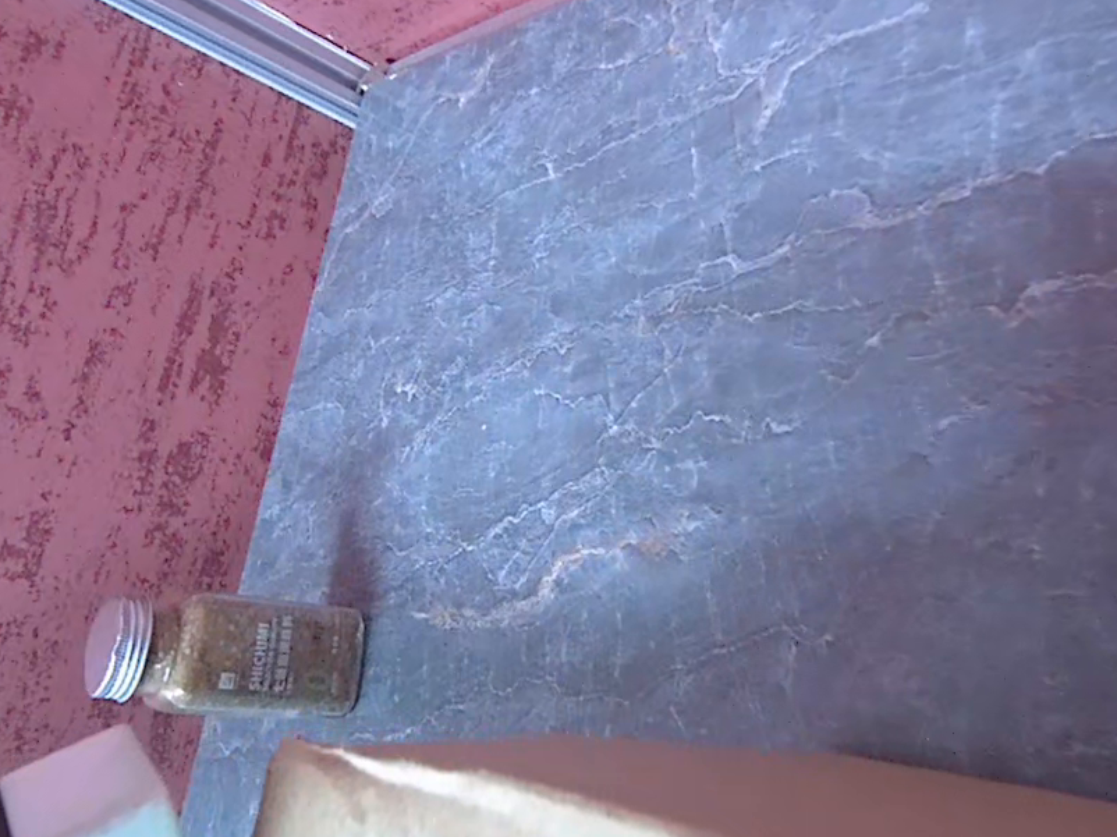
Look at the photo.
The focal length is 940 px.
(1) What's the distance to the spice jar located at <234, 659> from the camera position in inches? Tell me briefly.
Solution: It's roughly 17.0 inches from the lens.
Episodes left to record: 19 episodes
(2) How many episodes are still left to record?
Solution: There are 19 episodes left to record.
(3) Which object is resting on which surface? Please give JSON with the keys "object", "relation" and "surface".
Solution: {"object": "clear jar with a silver-coloured lid", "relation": "on", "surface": "grey marbled countertop"}
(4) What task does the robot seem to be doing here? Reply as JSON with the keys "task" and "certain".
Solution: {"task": "possibly reaching for or handling a small seasoning jar", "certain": false}
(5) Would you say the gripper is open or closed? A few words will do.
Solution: Can't tell from this view
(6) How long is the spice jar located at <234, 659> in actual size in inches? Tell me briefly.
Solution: Probably 4.8 inches.
